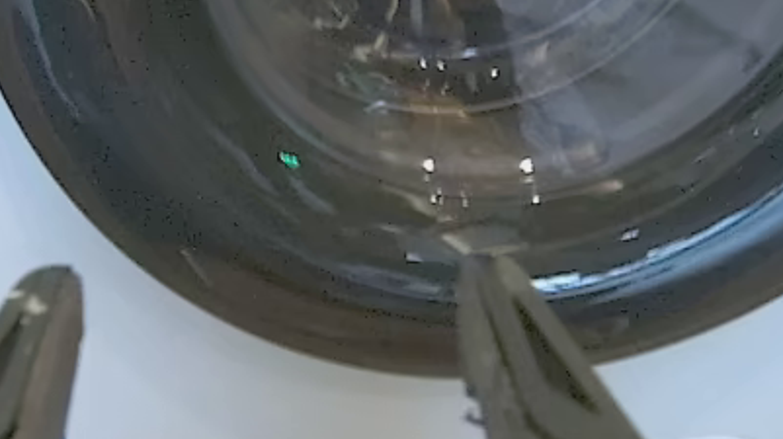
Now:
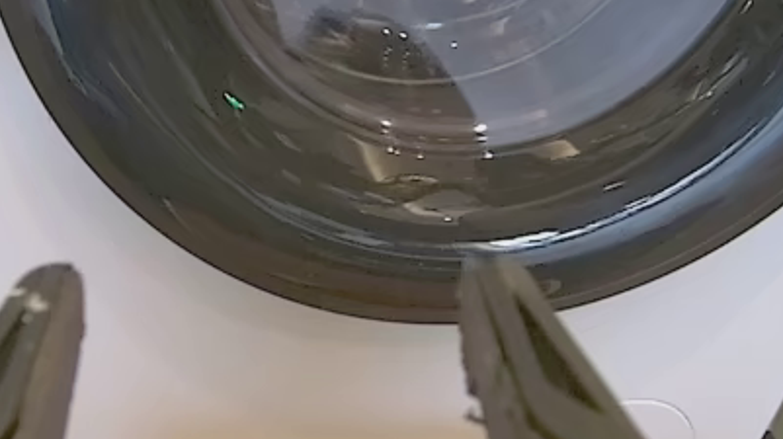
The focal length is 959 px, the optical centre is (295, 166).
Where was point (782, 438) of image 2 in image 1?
out of view
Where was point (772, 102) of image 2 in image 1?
out of view
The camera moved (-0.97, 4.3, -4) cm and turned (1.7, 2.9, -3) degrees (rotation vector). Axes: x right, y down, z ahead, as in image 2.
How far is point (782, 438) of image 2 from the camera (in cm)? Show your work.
Match in image 1: out of view, so can't triangulate
Depth by eye ≈ 71.8 cm
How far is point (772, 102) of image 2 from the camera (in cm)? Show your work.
Match in image 1: out of view, so can't triangulate
Depth by eye ≈ 51.1 cm
